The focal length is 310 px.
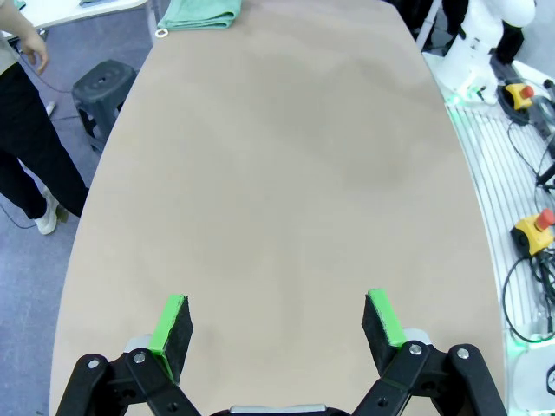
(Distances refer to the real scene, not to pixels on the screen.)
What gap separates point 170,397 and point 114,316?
31.0cm

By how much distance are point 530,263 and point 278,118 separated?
62.7 centimetres

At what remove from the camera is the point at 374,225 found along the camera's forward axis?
403 millimetres

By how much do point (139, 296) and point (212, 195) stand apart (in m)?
0.161

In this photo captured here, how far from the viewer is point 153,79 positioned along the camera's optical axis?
51.7cm

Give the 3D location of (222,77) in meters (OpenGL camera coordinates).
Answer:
(-0.095, 0.243, -0.520)

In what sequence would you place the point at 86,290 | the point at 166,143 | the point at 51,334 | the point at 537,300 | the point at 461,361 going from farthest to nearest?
1. the point at 51,334
2. the point at 537,300
3. the point at 166,143
4. the point at 86,290
5. the point at 461,361

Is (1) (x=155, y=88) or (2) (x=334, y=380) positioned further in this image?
(1) (x=155, y=88)

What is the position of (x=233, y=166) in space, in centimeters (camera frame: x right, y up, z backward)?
(-5.8, 6.5, -43.2)

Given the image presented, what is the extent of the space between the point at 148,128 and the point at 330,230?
320mm

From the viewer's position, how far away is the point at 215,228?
1.277ft

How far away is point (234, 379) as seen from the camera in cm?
30.8

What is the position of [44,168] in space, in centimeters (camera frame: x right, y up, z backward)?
(-82.9, 16.3, -90.8)

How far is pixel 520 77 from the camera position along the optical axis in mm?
823

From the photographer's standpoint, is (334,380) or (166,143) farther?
(166,143)

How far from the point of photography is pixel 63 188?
1.046 meters

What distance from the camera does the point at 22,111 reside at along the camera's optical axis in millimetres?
682

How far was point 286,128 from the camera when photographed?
470mm

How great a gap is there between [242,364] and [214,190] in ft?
0.732

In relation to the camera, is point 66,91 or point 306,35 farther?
point 66,91

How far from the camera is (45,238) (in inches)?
50.03

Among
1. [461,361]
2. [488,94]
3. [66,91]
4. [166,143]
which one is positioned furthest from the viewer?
[66,91]

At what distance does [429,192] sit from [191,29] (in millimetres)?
593
